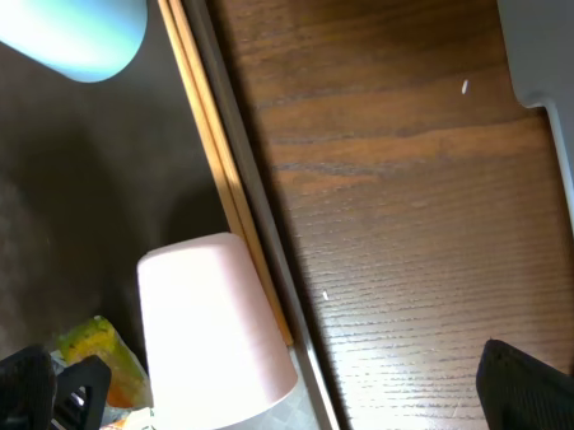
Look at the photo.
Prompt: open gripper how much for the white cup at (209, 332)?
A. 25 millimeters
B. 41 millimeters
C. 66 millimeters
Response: C. 66 millimeters

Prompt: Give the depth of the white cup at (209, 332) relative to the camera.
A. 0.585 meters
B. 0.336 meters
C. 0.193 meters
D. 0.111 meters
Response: C. 0.193 meters

